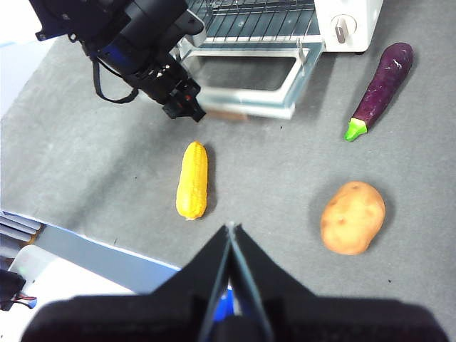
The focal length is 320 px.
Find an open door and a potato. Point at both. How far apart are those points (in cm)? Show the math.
Open door: pixel (243, 75), depth ≈ 60.8 cm
Potato: pixel (353, 216), depth ≈ 36.4 cm
Offset in the image plane ≈ 26.0 cm
Depth offset = 60.8 − 36.4 = 24.4 cm
Total distance = √(offset in the image plane² + depth offset²) = √(26.0² + 24.4²) = 35.7 cm
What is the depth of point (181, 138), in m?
0.592
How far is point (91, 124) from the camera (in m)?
0.705
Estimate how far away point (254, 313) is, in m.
0.081
